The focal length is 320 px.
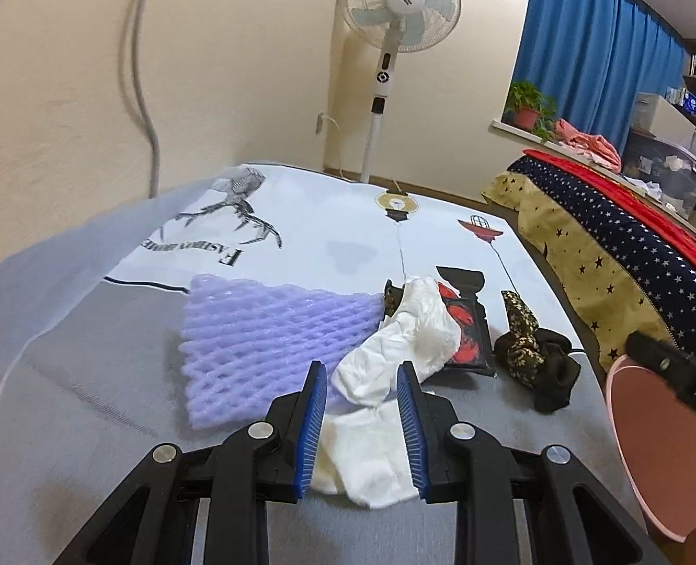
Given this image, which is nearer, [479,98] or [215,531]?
[215,531]

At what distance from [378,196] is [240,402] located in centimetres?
39.3

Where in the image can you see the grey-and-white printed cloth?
(75,419)

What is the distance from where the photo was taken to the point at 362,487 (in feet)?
0.434

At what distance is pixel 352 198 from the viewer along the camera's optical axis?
1.507ft

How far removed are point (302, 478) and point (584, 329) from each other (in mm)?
641

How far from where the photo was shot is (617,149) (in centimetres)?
163.4

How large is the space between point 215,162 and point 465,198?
1.357m

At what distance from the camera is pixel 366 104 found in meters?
1.300

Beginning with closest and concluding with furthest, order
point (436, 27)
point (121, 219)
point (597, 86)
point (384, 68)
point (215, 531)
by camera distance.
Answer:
point (215, 531) < point (121, 219) < point (436, 27) < point (384, 68) < point (597, 86)

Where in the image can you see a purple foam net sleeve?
[258, 335]

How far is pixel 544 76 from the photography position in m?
1.521

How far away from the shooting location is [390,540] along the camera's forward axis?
0.401 feet

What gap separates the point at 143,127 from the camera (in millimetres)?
251

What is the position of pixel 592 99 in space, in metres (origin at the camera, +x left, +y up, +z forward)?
(-1.691, 1.312, 1.496)

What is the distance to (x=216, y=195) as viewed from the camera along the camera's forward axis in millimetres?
417

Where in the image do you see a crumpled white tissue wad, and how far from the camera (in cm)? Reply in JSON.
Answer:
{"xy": [394, 345], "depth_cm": 18.3}

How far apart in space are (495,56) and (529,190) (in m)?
0.831

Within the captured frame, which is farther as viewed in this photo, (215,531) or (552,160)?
(552,160)

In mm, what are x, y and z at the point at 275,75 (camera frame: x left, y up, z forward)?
(157, 437, 568)
